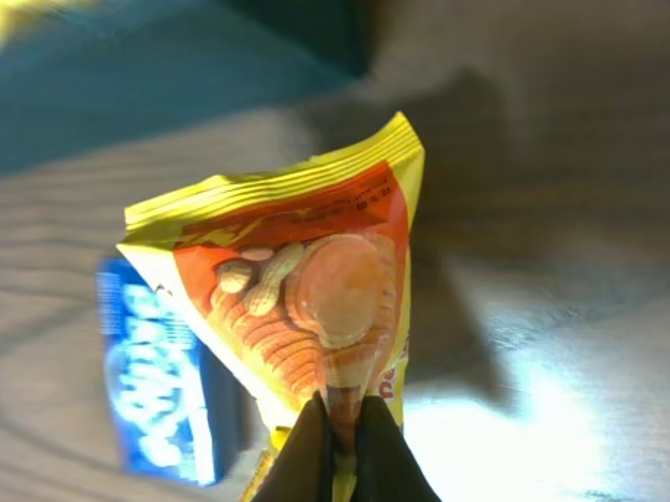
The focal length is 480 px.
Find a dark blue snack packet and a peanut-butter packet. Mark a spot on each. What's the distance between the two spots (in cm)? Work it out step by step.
Dark blue snack packet: at (174, 395), depth: about 15.1 cm
Peanut-butter packet: at (275, 251), depth: about 8.8 cm
Offset in the image plane: about 6.1 cm
Depth offset = 15.1 - 8.8 = 6.3 cm
Straight-line distance = sqrt(offset in the image plane^2 + depth offset^2) = sqrt(6.1^2 + 6.3^2) = 8.8 cm
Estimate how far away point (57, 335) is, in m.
0.199
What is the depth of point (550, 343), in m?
0.129
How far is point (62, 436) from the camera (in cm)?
20.9
